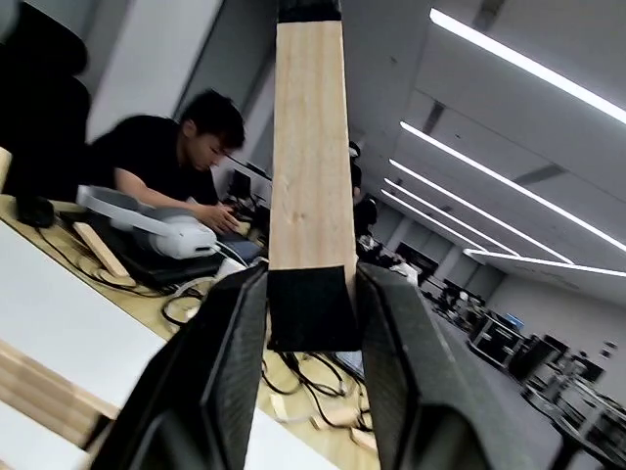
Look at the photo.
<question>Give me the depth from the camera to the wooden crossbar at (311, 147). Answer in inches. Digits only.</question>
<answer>4.4</answer>
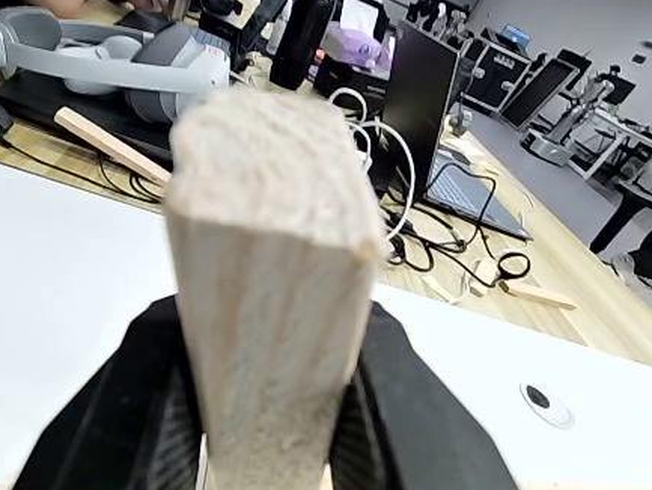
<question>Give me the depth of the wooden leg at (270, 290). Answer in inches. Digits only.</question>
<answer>2.2</answer>
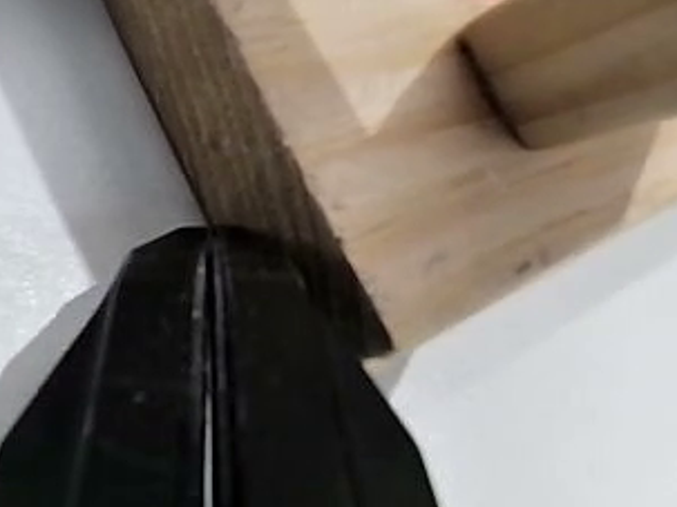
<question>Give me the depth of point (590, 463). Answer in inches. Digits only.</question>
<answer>4.9</answer>
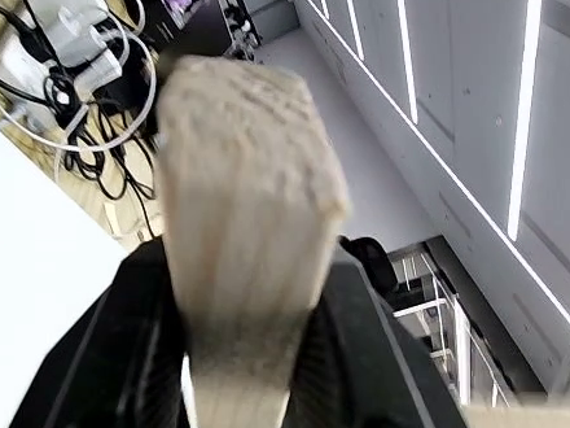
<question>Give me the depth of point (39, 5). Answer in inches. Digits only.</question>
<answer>16.6</answer>
